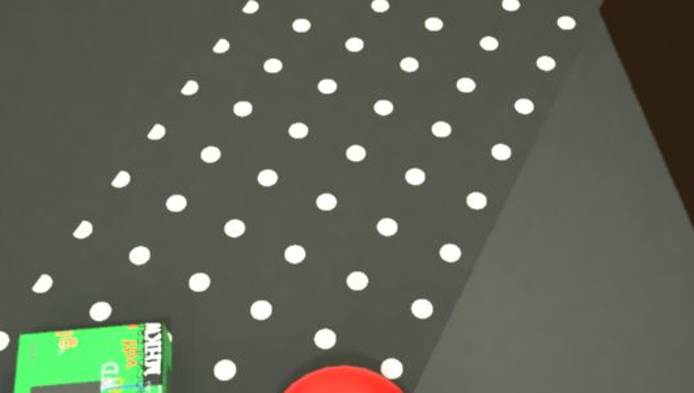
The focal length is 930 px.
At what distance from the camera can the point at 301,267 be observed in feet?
1.678

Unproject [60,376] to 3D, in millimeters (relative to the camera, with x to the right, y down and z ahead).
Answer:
(-139, 87, 448)

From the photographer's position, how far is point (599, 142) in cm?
55.8

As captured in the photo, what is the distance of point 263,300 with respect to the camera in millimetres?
500

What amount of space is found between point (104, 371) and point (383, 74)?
25.6 cm

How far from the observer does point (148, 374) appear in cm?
44.8

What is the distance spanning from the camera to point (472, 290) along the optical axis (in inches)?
19.81

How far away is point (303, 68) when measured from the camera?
0.592 metres

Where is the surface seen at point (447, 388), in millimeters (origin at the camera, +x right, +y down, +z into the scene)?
(51, 98, 472)

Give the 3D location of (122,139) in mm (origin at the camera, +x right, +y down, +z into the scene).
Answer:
(-135, -34, 562)

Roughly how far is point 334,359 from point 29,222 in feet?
0.638

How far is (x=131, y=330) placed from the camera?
0.461 m

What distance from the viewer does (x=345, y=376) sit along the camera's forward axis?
40.9 centimetres

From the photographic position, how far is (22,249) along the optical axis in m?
0.520
